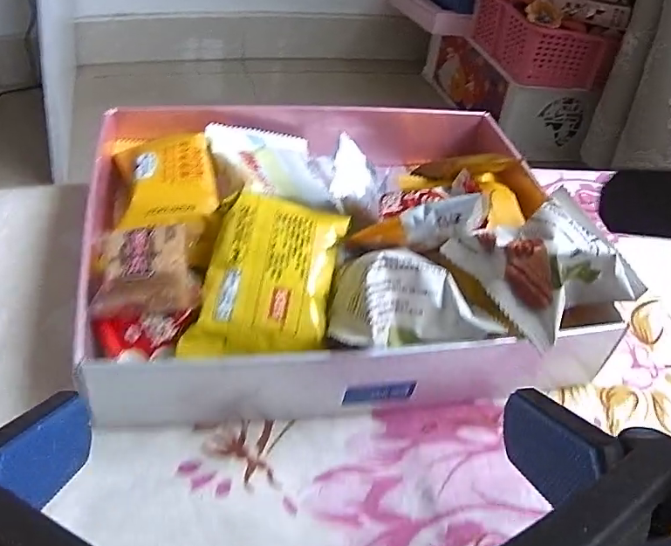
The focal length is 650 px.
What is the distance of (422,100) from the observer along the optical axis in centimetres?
119.3

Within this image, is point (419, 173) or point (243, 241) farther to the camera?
point (419, 173)

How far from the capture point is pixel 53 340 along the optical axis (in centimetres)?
29.0

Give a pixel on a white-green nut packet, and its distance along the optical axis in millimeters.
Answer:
(414, 297), 282 millimeters

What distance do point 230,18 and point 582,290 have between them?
1023 mm

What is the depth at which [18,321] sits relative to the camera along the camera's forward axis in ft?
0.963

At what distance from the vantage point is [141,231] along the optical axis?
0.918 ft

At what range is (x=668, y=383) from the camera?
13.01 inches

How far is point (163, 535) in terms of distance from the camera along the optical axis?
0.234m

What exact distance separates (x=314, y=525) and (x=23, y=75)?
40.75 inches

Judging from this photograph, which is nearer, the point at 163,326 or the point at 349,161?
the point at 163,326

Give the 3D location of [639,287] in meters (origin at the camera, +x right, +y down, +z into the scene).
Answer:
(0.147, 0.008, 0.292)

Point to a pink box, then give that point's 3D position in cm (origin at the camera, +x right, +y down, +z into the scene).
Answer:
[302,395], at (-1.3, 5.1, 26.7)

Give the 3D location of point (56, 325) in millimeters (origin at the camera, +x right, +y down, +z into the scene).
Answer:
(-135, 26, 296)

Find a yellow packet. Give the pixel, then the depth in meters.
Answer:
(266, 274), 0.276 meters

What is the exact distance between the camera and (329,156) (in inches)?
16.32

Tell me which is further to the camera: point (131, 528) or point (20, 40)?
point (20, 40)

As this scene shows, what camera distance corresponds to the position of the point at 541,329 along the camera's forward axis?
0.272 metres

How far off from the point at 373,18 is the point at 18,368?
112.9cm

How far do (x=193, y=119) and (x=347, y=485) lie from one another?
0.232 meters

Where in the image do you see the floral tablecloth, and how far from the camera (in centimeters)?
(373, 479), 26.7 centimeters
